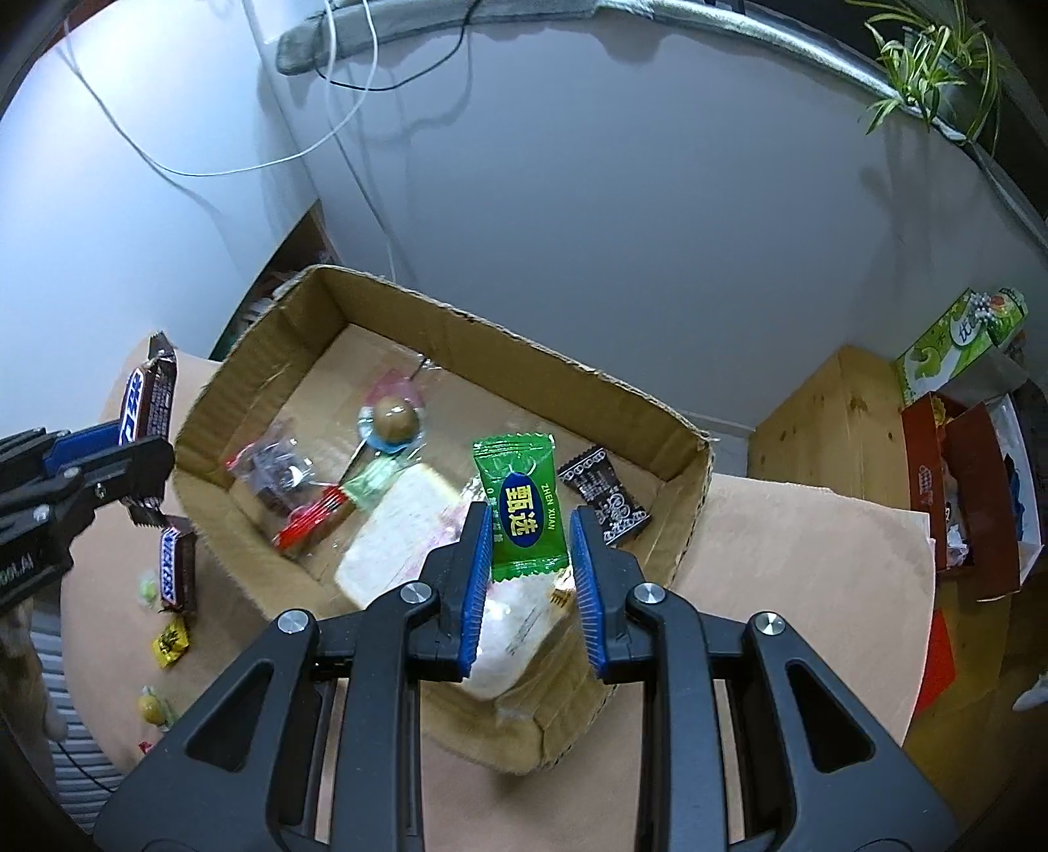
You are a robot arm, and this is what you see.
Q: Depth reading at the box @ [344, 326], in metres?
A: The distance between the lens and the box @ [344, 326] is 0.267 metres.
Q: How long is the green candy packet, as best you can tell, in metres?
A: The maximum extent of the green candy packet is roughly 0.043 metres.
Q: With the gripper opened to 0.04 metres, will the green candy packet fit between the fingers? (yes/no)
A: yes
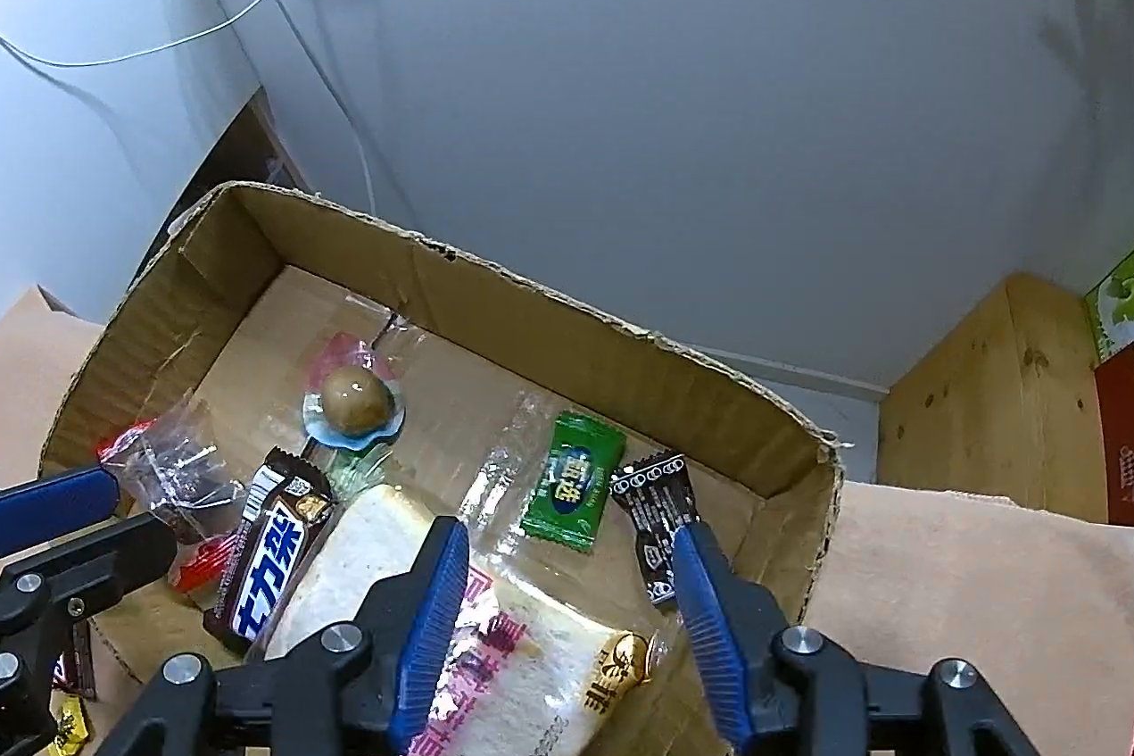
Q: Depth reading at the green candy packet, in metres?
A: The distance between the lens and the green candy packet is 0.186 metres.
